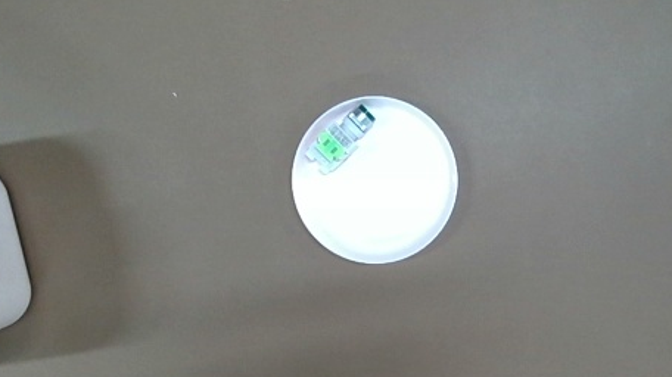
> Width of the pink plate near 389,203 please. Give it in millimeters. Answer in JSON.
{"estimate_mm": 185}
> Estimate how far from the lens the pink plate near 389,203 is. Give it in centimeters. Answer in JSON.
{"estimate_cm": 64.7}
